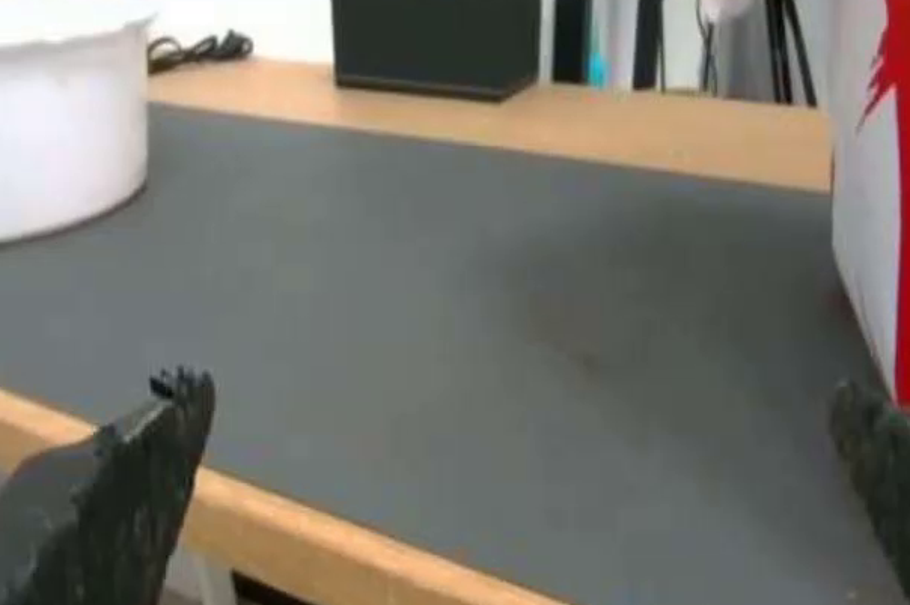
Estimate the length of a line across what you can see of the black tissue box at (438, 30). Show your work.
Real size ≈ 22.3 cm
Edge pixels: (333, 29), (537, 31)
Size in pixels = √((537 - 333)² + (31 - 29)²) = 204 px
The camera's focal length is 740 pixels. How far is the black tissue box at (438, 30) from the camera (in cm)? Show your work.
Depth = focal length × real size / size in pixels = 740 × 22.3 / 204 = 80.9 cm
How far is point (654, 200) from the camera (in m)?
0.511
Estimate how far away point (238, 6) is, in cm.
100.4
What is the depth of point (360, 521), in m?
0.266
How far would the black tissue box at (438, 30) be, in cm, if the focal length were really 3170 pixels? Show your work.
Depth = focal length × real size / size in pixels = 3170 × 22.3 / 204 = 346.5 cm
